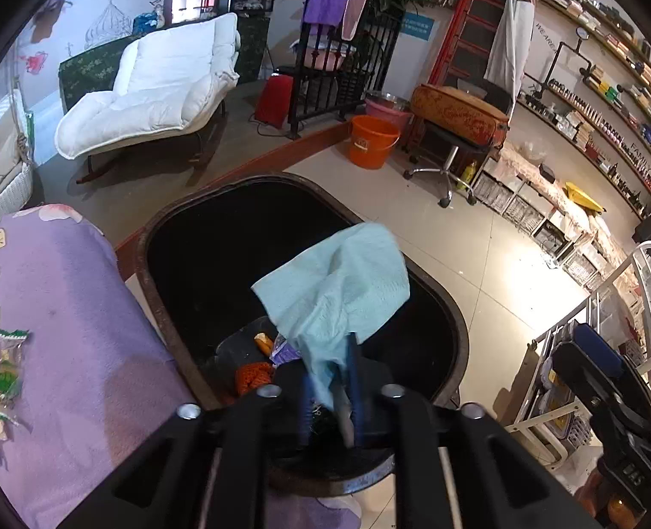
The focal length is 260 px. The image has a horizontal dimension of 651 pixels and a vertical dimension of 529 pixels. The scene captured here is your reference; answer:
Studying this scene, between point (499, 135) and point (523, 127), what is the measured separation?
1.843 ft

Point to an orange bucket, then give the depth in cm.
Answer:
(372, 140), 132.3 cm

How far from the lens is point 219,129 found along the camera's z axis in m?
1.265

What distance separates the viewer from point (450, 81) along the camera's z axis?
125.5 centimetres

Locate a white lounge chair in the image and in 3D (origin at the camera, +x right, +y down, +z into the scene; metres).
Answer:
[159,81], at (-0.923, -1.020, 0.964)

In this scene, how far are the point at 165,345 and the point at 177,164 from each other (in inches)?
45.35

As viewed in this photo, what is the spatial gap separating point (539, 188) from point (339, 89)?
140.3 centimetres

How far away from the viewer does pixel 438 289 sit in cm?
21.8

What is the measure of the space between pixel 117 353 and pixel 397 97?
6.631ft

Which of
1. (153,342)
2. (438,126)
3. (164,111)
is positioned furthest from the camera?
(438,126)

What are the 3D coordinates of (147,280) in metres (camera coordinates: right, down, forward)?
(-0.142, 0.011, 0.174)

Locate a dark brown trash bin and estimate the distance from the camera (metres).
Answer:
[159, 295], 0.169 metres

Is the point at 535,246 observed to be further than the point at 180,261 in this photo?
Yes

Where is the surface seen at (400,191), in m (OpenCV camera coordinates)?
(0.415, -0.413, 1.392)

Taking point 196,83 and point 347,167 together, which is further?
point 347,167

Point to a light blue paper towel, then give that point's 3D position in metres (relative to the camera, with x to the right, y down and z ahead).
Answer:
[338,286], at (0.005, 0.010, 0.114)

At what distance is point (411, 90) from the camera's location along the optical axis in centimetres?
161.8

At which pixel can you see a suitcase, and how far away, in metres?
[458, 116], 1.037 metres

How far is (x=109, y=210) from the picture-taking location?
2.550 feet

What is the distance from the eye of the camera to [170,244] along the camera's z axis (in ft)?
0.776

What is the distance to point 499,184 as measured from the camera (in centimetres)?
138.0

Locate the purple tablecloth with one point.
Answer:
(73, 329)

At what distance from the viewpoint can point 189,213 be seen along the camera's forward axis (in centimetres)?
24.4
